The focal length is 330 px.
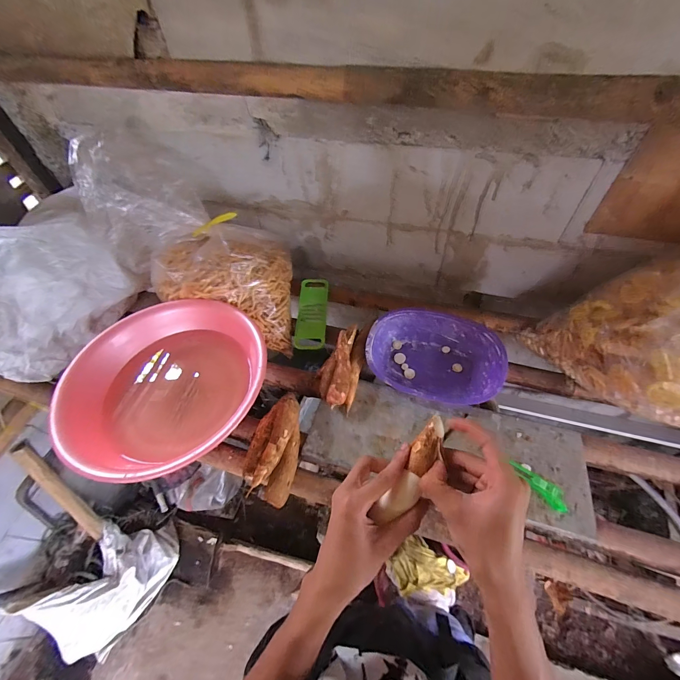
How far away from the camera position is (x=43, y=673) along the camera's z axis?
1.118 meters

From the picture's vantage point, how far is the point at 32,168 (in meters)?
1.011

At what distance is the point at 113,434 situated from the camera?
27.43 inches

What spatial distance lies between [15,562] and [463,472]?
155.6cm

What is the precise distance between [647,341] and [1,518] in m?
1.787

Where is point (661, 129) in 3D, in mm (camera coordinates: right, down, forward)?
(557, -365, 563)

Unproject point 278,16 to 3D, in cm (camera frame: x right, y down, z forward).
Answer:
(-10.9, -57.1, 57.3)

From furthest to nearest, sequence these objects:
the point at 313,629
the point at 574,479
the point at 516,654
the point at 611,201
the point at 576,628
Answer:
the point at 576,628
the point at 611,201
the point at 574,479
the point at 313,629
the point at 516,654

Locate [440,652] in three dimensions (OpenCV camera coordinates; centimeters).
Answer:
(13.4, 41.6, 43.3)

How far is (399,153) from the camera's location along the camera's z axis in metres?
0.740

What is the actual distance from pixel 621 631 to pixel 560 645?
0.735ft

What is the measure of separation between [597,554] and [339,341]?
1.953 ft

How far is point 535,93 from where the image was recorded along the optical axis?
1.783 ft

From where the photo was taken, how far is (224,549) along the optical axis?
51.10 inches

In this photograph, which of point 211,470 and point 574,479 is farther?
point 211,470

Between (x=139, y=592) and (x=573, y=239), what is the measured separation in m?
1.763

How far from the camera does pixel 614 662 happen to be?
3.803ft

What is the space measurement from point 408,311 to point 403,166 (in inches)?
13.31

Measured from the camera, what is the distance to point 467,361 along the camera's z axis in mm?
789

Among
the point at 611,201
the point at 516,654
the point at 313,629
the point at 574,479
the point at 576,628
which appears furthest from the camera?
the point at 576,628

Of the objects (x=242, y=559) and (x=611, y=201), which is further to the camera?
(x=242, y=559)

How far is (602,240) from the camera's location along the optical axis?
747 mm

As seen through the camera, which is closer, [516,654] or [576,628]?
[516,654]
